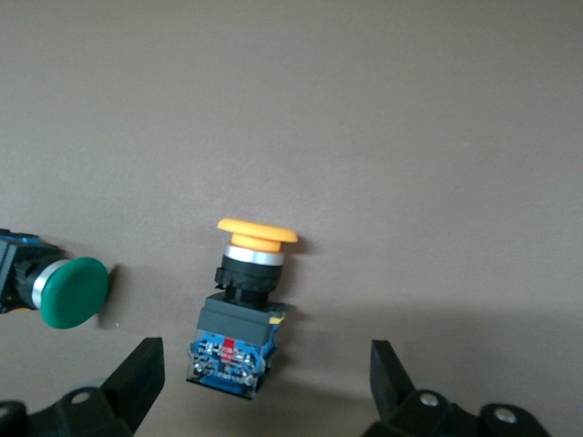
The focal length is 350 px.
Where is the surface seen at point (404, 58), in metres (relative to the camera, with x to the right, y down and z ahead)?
(0.059, -0.087, 0.189)

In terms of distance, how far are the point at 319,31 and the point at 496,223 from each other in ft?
0.460

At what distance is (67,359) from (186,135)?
145 millimetres

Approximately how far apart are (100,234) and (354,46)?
181mm

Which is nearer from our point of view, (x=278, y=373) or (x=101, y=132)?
(x=278, y=373)

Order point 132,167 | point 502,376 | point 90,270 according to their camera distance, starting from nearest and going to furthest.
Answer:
1. point 502,376
2. point 90,270
3. point 132,167

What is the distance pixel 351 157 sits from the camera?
0.611 feet

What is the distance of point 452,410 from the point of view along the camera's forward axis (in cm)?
10.1

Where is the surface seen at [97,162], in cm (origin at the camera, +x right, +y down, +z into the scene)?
(-11.8, -3.5, 21.2)

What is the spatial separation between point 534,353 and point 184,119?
217 mm

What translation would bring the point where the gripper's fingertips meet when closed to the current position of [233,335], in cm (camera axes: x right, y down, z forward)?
(-1.6, -0.8, -0.8)

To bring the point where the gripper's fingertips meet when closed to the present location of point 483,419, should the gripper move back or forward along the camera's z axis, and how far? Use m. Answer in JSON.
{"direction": "back", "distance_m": 0.066}

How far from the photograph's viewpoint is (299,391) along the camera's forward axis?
175mm

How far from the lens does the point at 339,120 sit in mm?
190

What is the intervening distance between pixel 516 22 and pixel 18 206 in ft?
0.998

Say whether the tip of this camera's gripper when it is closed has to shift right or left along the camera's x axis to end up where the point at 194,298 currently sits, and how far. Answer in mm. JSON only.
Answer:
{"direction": "left", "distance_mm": 43}

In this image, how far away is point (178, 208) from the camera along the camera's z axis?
19.9 cm

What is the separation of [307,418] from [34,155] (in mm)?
225

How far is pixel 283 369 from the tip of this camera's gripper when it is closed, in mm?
22

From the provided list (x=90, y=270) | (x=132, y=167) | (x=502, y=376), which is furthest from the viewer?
(x=132, y=167)

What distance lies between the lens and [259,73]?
20.2 cm

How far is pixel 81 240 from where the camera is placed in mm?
207

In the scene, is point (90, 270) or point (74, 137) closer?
point (90, 270)

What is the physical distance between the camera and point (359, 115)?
0.618ft

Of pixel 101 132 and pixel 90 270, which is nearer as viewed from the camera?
pixel 90 270

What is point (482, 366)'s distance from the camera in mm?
163

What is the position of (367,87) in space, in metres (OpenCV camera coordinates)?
(0.040, -0.071, 0.190)
